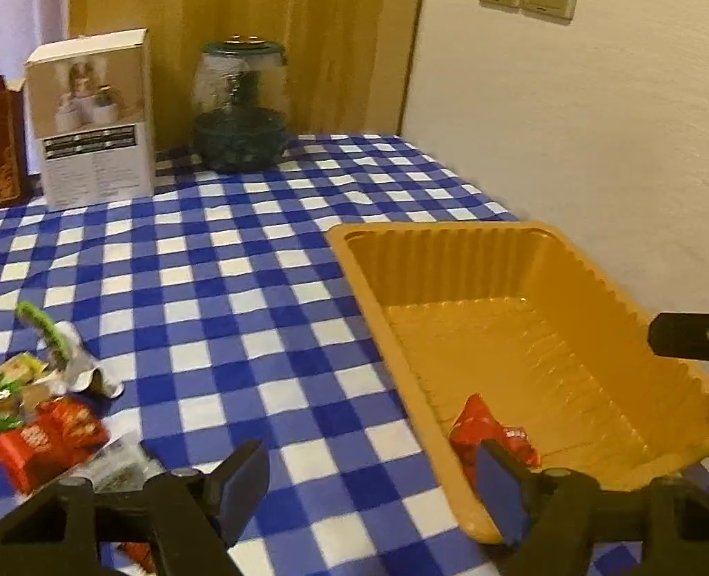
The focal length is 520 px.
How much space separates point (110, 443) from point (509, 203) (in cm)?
52.9

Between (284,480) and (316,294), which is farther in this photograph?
(316,294)

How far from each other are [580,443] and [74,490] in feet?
1.05

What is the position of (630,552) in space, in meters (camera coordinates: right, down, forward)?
(0.161, 0.153, 0.240)

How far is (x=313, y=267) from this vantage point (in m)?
0.47

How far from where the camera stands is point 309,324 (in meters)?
0.40

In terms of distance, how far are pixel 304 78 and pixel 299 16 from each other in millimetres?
97

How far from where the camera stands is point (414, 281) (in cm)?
42.5

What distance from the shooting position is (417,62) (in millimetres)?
753

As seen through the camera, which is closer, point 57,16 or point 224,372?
point 224,372

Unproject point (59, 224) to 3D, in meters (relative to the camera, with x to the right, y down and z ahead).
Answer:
(-0.323, -0.074, 0.498)

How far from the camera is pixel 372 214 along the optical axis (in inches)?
22.42

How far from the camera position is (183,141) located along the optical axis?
27.09 inches

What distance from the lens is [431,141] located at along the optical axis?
2.493 ft

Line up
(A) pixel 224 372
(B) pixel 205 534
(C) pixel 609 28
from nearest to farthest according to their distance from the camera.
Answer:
1. (B) pixel 205 534
2. (A) pixel 224 372
3. (C) pixel 609 28

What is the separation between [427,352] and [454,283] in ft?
0.26

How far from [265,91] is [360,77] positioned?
21.5cm

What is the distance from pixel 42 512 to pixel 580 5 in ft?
1.94

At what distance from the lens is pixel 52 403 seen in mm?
284

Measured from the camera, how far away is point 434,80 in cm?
72.3

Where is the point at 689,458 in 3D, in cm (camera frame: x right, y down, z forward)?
(18.3, 9.0, 22.7)

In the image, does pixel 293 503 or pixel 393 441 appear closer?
pixel 293 503

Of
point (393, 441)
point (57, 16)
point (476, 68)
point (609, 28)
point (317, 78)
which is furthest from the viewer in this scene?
point (57, 16)
